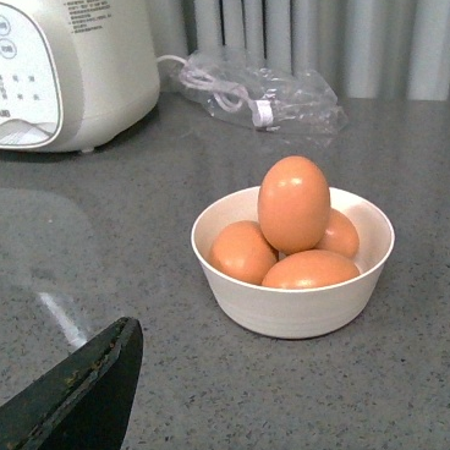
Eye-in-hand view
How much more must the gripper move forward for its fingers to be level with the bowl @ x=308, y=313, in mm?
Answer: 117 mm
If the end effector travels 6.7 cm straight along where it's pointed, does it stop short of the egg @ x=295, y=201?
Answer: yes
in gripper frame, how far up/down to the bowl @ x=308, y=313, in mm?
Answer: 94 mm down
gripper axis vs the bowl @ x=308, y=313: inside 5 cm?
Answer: no
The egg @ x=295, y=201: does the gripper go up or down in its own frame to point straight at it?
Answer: down
